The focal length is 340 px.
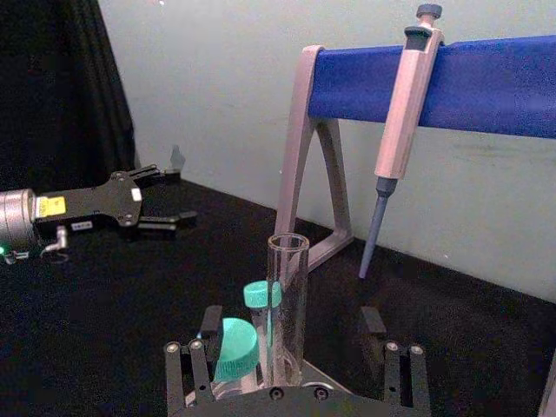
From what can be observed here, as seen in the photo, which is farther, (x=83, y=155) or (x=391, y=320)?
(x=83, y=155)

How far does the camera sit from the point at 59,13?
0.812 metres

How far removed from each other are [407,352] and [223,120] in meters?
0.607

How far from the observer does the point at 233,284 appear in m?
0.440

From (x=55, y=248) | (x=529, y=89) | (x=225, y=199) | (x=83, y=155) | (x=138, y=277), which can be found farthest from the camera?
(x=83, y=155)

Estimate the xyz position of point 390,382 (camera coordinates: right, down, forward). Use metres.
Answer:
(0.041, 0.062, 0.120)

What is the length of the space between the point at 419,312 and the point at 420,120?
0.687 ft

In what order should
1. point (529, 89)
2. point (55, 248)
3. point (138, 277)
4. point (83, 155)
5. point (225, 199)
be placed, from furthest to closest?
1. point (83, 155)
2. point (225, 199)
3. point (138, 277)
4. point (55, 248)
5. point (529, 89)

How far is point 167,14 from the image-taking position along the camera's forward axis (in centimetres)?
67.4

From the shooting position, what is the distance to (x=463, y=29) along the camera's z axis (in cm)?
35.5

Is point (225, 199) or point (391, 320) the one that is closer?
point (391, 320)

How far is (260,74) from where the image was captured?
569mm

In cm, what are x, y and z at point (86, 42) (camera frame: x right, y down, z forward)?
(-46.4, -40.9, 83.0)

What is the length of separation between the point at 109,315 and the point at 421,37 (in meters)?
0.416

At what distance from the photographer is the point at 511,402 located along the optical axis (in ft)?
0.899

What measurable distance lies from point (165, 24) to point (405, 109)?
606 mm

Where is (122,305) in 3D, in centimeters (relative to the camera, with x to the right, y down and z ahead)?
(-18.3, 11.6, 40.8)

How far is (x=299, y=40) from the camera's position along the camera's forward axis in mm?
495

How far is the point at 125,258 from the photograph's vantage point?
0.508 meters

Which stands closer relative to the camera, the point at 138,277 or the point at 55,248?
the point at 55,248

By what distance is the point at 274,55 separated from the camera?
53.4 cm

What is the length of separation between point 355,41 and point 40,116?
798mm

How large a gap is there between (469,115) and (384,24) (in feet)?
0.671
